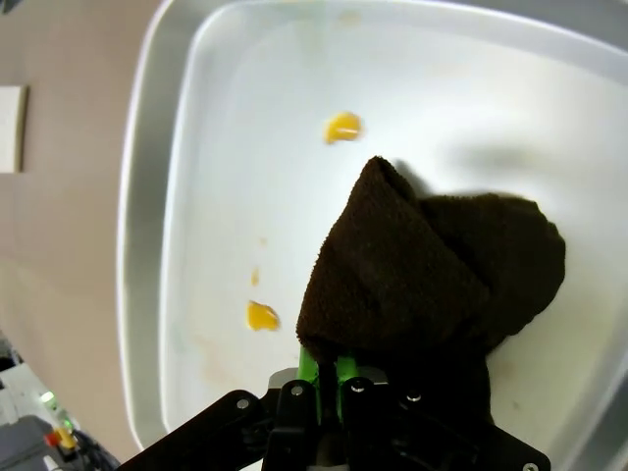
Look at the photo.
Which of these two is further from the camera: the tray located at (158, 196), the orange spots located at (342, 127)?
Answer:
tray
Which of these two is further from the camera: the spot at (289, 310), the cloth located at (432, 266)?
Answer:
spot at (289, 310)
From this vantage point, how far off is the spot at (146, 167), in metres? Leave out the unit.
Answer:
0.191
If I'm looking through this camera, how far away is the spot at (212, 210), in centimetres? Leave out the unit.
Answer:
19.3
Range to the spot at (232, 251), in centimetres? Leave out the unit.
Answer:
19.1
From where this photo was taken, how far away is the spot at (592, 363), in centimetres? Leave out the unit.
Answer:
11.7
